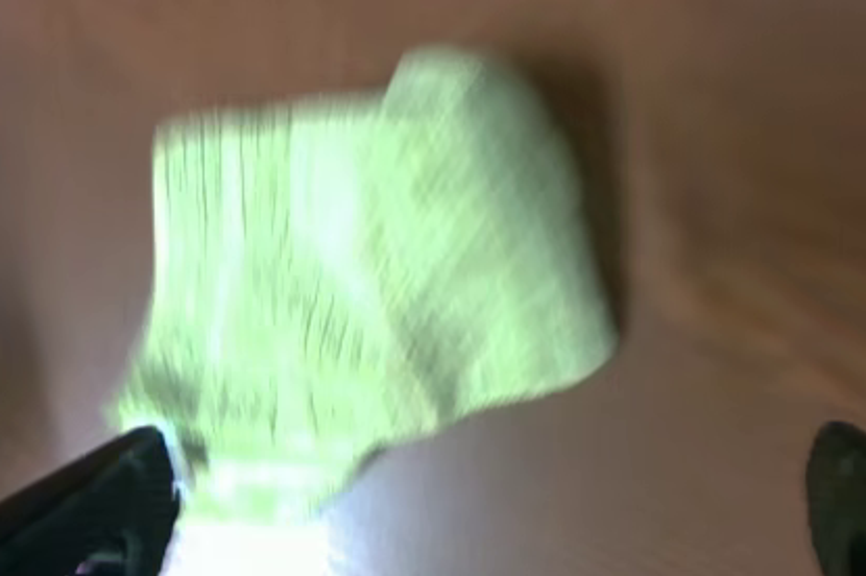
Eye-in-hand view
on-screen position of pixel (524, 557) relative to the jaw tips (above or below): below
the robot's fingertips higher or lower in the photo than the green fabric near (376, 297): lower
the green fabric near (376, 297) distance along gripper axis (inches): 6.4
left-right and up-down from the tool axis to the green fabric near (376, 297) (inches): 1.7 left; 2.6 down
